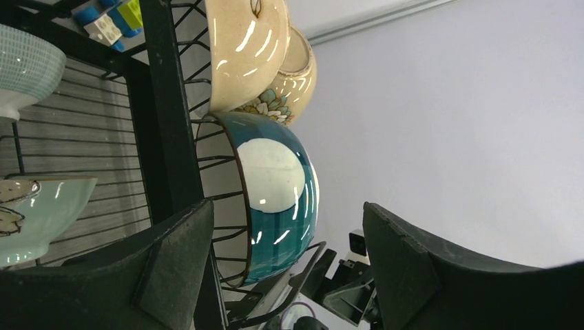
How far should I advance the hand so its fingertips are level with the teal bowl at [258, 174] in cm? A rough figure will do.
Approximately 1 cm.

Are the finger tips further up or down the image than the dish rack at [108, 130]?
Down.

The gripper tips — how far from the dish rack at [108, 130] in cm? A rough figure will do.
Approximately 36 cm.

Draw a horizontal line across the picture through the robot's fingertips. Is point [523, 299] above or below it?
Below.

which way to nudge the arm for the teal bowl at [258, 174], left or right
Left.

